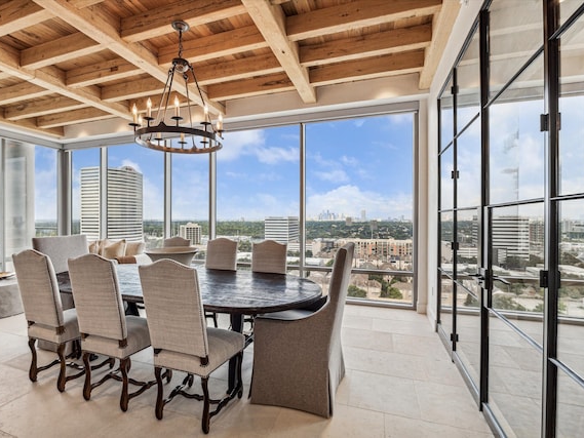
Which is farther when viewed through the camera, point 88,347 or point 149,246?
point 149,246

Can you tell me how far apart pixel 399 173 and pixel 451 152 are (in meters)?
1.39

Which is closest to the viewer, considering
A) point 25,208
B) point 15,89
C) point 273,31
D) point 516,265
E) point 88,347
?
point 516,265

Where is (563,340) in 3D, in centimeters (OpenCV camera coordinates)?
(107, 48, 126)

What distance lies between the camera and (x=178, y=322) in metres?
1.81

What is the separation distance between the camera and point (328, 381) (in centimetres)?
202

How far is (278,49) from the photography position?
2889 millimetres

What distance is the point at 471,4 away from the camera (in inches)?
91.4

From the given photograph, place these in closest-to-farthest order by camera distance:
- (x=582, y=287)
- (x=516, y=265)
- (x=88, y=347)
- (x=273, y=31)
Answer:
(x=582, y=287) < (x=516, y=265) < (x=88, y=347) < (x=273, y=31)

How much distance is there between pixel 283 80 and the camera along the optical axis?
4009mm

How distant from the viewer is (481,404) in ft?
6.94

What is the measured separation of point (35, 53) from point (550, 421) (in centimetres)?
486

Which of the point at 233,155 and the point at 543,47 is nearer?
the point at 543,47

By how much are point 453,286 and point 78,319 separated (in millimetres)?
3115

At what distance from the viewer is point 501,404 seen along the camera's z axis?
193 cm

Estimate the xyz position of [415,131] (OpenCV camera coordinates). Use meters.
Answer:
(1.70, -1.21, 4.34)

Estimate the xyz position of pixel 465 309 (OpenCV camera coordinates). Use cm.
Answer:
(143, 74, 260)

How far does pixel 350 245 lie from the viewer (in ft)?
6.96

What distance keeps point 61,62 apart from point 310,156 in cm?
326

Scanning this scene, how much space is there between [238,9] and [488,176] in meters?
2.18

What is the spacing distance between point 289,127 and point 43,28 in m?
3.11

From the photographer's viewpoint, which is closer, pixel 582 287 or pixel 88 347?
pixel 582 287

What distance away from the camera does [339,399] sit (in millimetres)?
2235
